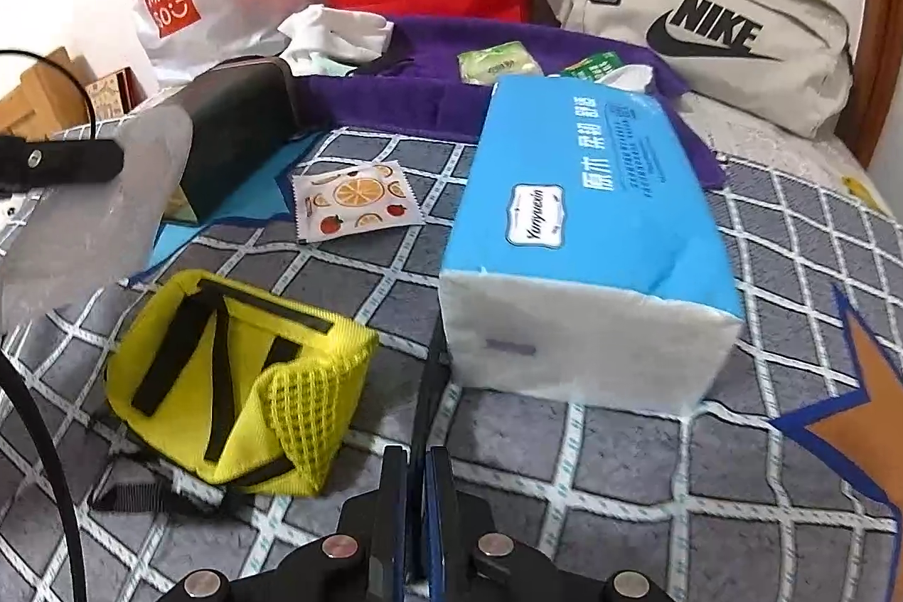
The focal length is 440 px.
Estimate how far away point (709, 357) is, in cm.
10.6
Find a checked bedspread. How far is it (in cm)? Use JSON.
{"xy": [653, 504], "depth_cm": 11.7}
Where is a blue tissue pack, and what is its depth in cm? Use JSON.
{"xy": [589, 234], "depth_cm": 10.9}
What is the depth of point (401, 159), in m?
0.247
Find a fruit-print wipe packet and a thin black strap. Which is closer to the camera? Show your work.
Fruit-print wipe packet: pixel (354, 202), depth ≈ 21.8 cm
Thin black strap: pixel (429, 391), depth ≈ 14.6 cm
Comparison: 14.6 < 21.8
Answer: thin black strap
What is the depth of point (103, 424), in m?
0.161
